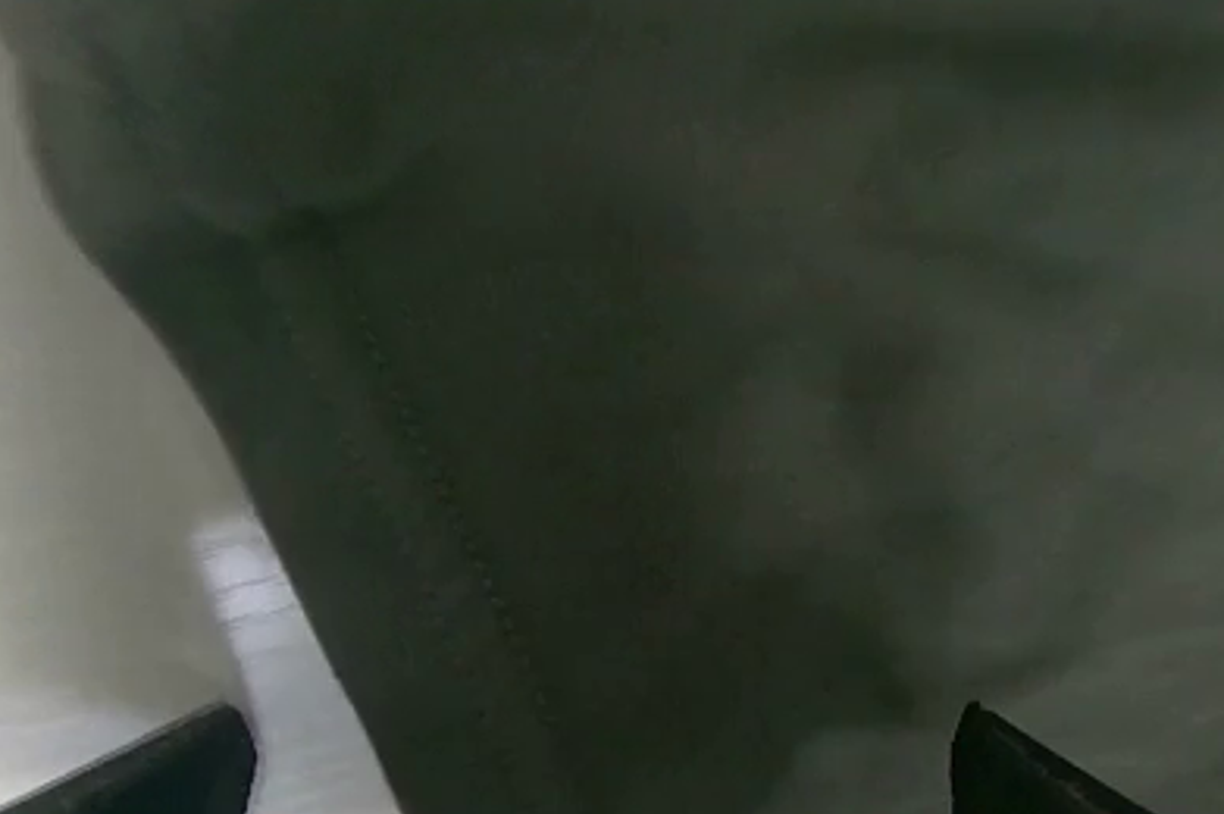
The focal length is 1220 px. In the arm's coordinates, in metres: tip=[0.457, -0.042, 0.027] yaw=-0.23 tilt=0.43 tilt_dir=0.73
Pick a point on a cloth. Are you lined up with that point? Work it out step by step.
Cloth: pixel (762, 295)
Going straight down, the gripper lands at: (571, 691)
Offset right in the image ≈ 0.022 m
Offset up in the image ≈ 0.050 m
Image right, in the arm's axes = (cos(yaw), sin(yaw)) = (cos(-0.23), sin(-0.23)) = (0.974, -0.228)
Image up, in the arm's axes = (-sin(yaw), cos(yaw)) = (0.228, 0.974)
Move = offset right · image right + offset up · image up = 0.022 · (0.974, -0.228) + 0.050 · (0.228, 0.974) = (0.033, 0.044) m
Target = tip + move = (0.457, -0.042) + (0.033, 0.044) = (0.490, 0.002) m
Distance to move = √(0.033² + 0.044²) = 0.055 m
Lined up (within 0.02 m)? 0.055 ≥ 0.02, so no
